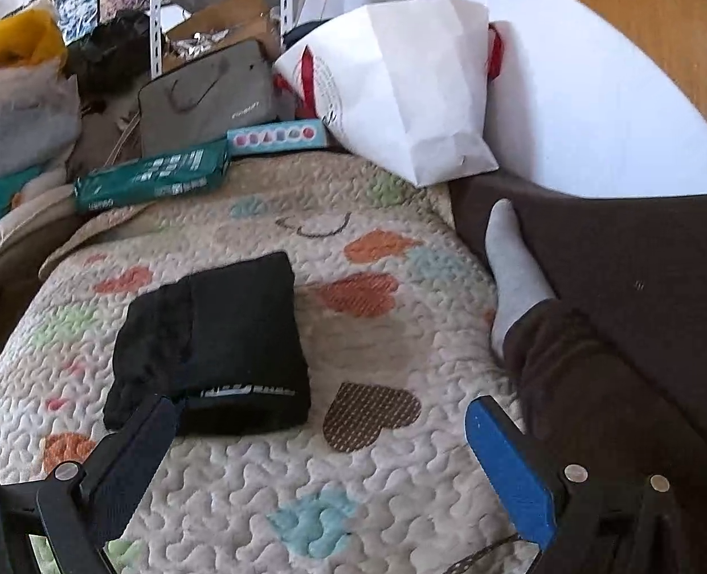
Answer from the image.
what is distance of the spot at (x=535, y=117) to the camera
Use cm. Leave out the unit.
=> 51.2
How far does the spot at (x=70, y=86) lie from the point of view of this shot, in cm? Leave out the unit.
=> 63.0
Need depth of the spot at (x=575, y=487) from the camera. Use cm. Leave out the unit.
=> 5.9
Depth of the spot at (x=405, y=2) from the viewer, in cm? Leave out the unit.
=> 44.9
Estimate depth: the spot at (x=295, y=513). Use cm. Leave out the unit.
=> 20.1
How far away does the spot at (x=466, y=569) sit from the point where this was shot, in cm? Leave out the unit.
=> 15.8
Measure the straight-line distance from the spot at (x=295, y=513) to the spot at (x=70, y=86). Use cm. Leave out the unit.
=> 114.2
